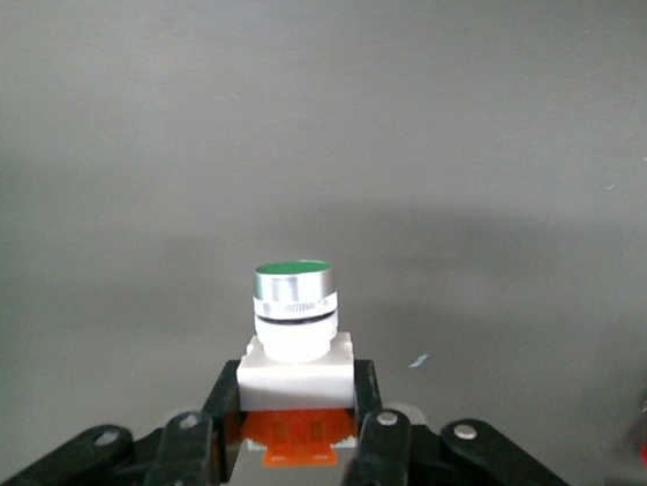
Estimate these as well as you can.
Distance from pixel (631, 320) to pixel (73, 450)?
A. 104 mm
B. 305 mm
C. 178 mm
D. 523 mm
B
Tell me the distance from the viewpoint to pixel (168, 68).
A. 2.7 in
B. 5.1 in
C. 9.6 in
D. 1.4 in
C
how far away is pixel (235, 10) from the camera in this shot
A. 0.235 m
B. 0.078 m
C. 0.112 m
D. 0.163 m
A
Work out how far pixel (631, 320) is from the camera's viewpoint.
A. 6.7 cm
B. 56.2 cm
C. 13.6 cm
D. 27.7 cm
D
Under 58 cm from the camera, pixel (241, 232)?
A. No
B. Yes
B
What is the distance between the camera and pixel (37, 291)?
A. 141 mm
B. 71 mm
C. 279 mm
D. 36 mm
C
